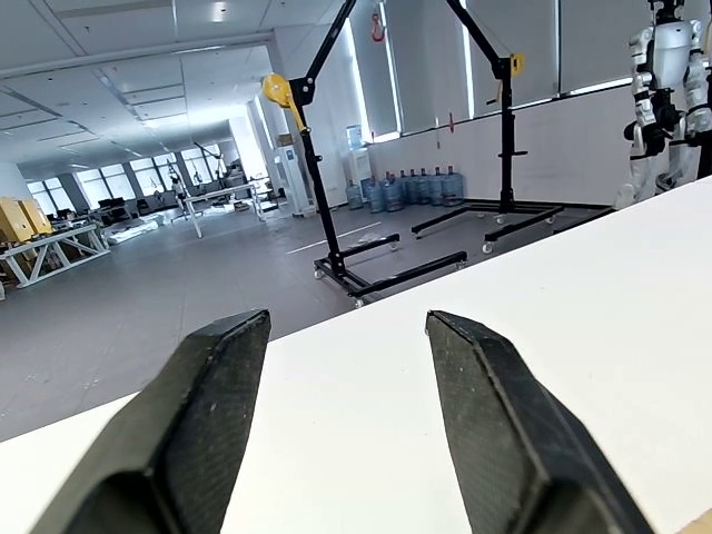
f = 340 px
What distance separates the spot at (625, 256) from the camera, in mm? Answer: The spot at (625, 256) sits about 467 mm away.
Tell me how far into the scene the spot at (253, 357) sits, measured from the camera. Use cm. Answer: It's about 8.7 cm away.
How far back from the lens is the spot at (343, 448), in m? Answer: Around 0.268 m.
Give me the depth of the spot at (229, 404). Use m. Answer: It's roughly 0.072 m from the lens.
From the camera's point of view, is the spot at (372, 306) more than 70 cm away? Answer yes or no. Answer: no
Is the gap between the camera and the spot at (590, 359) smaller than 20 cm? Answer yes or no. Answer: no
